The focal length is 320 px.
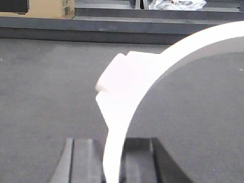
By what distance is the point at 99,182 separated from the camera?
0.290ft

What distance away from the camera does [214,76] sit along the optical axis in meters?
0.85

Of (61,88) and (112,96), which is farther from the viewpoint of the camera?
(61,88)

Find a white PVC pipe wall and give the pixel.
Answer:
[196,43]

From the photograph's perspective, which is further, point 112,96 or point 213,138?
point 213,138

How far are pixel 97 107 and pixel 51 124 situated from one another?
0.11m

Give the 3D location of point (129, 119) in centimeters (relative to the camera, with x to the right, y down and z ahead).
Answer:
(0.3, 1.0, 11.8)

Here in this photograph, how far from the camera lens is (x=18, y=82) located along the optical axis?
0.80 meters

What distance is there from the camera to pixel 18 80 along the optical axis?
2.643 ft

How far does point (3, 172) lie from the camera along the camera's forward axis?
51.9cm

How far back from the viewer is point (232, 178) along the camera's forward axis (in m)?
0.55

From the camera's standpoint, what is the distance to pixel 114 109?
125 mm

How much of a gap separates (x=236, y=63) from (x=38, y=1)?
0.65 m

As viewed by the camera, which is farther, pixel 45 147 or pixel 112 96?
pixel 45 147

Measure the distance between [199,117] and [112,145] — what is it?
615 millimetres

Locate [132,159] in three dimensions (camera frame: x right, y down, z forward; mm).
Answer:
(3, 20, 98)

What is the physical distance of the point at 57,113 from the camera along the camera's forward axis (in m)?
0.68
